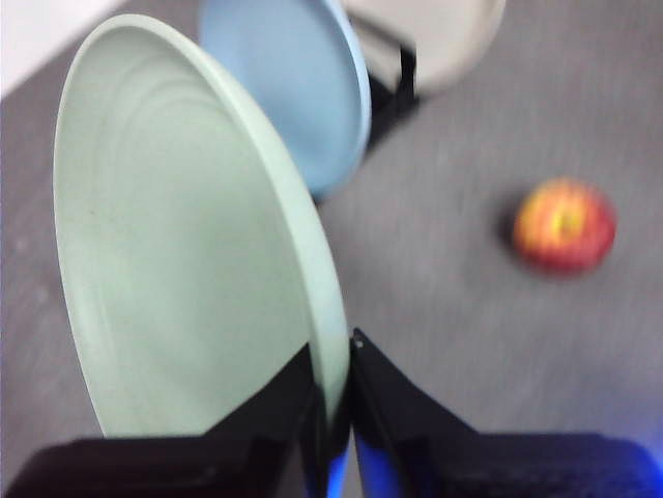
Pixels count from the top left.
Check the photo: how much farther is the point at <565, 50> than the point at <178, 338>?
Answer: approximately 27.7 cm
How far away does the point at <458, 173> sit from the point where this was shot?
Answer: approximately 45.2 cm
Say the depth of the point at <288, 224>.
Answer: approximately 9.9 cm
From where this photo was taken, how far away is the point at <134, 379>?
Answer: approximately 22.4 cm
